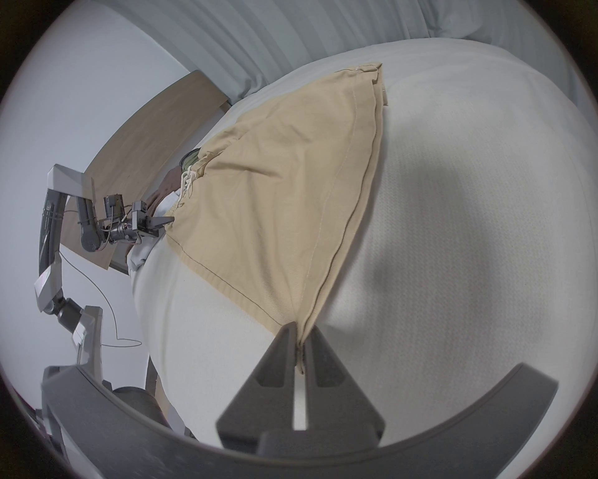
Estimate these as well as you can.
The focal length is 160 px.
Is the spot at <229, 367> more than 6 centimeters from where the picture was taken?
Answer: Yes.
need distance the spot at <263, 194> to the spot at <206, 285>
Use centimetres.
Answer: 11.4 centimeters.
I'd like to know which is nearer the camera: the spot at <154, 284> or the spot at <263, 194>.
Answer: The spot at <263, 194>.
